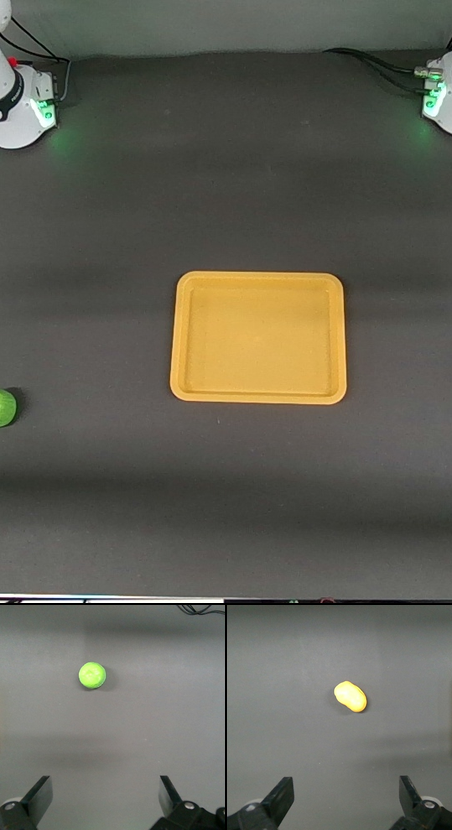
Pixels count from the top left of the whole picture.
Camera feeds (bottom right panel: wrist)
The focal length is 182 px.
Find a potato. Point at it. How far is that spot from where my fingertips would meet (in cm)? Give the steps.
Where the fingertips would meet: pixel (346, 788), depth ≈ 16.4 cm
Potato: pixel (351, 697), depth ≈ 45.6 cm
Forward = object depth − fingertip depth = 45.6 − 16.4 = 29.2 cm
Right of the fingertips ≈ -0.8 cm
Down from the fingertips ≈ -11.8 cm
Straight-line distance = √(forward² + right² + down²) = √(29.2² + (-0.8)² + (-11.8)²) = 31.5 cm
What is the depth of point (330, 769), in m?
0.536
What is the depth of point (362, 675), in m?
0.503
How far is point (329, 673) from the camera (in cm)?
50.2
